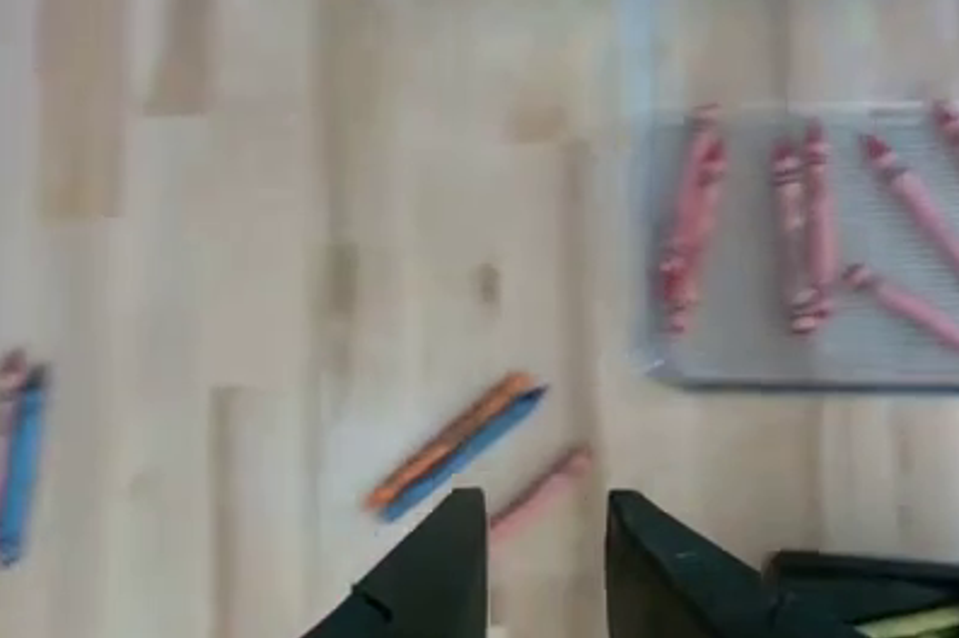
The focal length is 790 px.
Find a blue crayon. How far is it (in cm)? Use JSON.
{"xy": [37, 385], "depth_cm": 36.0}
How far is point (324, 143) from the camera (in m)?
0.368
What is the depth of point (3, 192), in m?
0.369
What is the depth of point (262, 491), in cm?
35.6
